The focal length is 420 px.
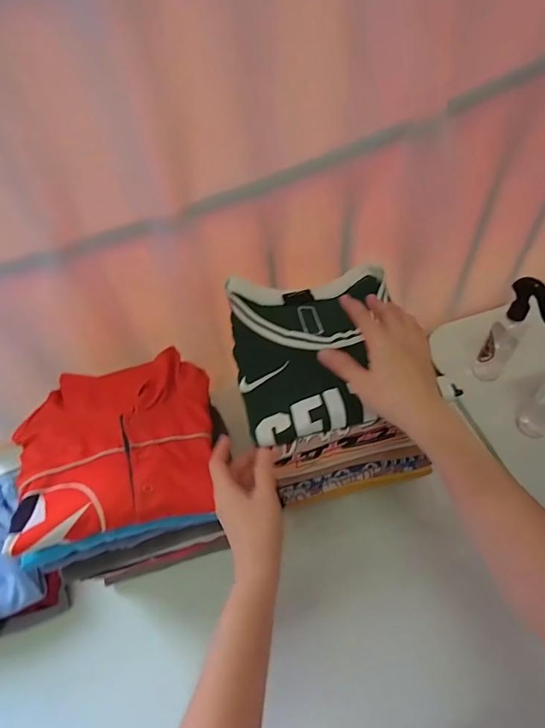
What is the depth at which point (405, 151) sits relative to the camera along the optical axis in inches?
21.25

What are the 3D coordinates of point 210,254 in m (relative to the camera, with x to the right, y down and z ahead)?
(-0.081, -0.141, 0.569)

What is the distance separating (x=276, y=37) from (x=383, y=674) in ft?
2.255

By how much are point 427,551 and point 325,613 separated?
15.2 centimetres

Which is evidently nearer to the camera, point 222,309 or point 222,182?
point 222,182

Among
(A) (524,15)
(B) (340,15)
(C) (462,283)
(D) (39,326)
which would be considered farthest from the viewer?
(C) (462,283)

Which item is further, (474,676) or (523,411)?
(523,411)

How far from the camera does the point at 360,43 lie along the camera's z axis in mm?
434

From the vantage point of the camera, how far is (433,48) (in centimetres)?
45.8

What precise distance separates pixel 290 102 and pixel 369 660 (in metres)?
0.639

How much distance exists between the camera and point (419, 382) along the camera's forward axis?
0.343 meters

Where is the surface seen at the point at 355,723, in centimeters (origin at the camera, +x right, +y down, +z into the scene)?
(9.5, 41.3, 44.0)

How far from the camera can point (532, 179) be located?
0.651m

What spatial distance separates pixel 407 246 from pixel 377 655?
0.564 m

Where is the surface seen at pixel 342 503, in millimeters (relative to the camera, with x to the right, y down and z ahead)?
(95, 190, 545)

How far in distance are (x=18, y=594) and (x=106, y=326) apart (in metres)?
0.363

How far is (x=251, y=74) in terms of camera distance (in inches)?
17.42

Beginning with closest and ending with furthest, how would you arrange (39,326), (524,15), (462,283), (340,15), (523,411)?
(340,15)
(524,15)
(39,326)
(523,411)
(462,283)

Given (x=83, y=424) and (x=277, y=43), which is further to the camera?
(x=83, y=424)

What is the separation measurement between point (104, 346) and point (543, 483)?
2.550ft

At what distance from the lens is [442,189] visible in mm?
608

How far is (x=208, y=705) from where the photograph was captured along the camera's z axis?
264mm

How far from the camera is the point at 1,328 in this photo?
56.7cm
